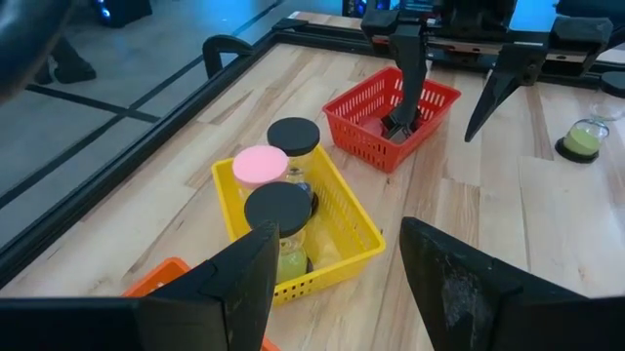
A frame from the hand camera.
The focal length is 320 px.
Q1. Is the surface at (248, 327) nearer to the camera than the surface at (462, 225), or the other way round?
A1. The surface at (248, 327) is closer.

Q2. How much greater is the camera distance to the surface at (82, 147) than to the surface at (528, 66)?
A2. About 153.6cm further away.

Q3. Please estimate how far the surface at (248, 327) lies from the surface at (608, 239).
A3. I get 39.5cm.

Q4. I want to know how far the surface at (153, 20) is from the surface at (82, 147).
A4. 198.3cm

